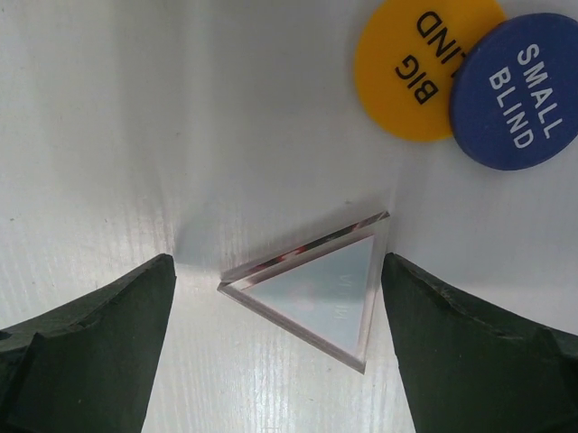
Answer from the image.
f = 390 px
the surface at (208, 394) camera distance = 0.181 meters
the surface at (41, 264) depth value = 0.159 meters
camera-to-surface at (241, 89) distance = 0.130 meters
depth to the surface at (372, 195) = 0.142 meters
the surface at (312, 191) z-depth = 0.142 meters
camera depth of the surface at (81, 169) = 0.143 meters
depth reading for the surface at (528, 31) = 0.113 meters
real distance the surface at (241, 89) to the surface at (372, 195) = 0.059 meters
